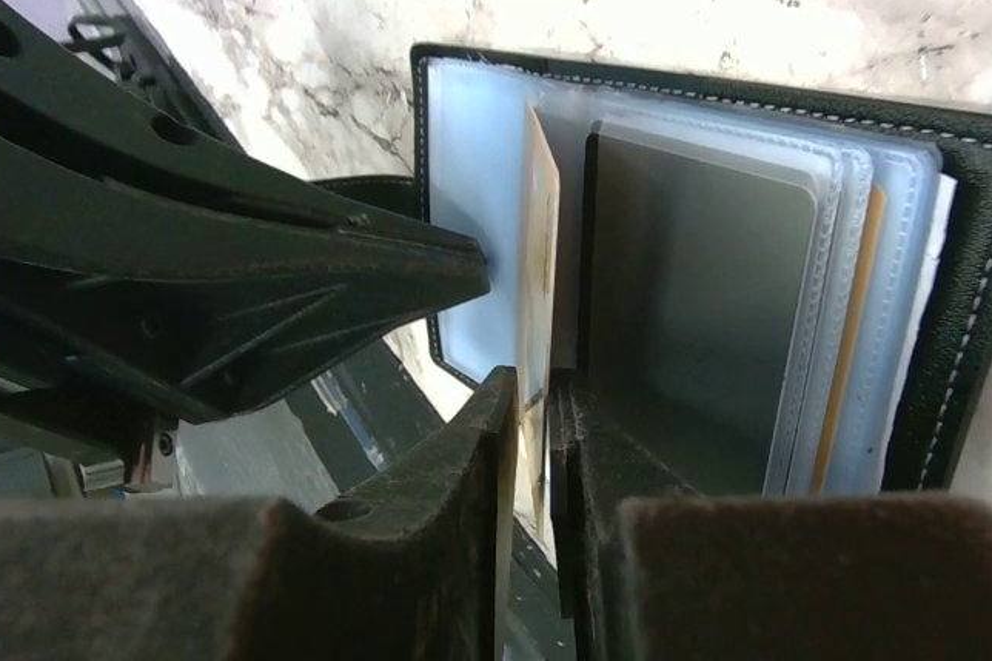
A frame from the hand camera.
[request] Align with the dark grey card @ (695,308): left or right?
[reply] Right.
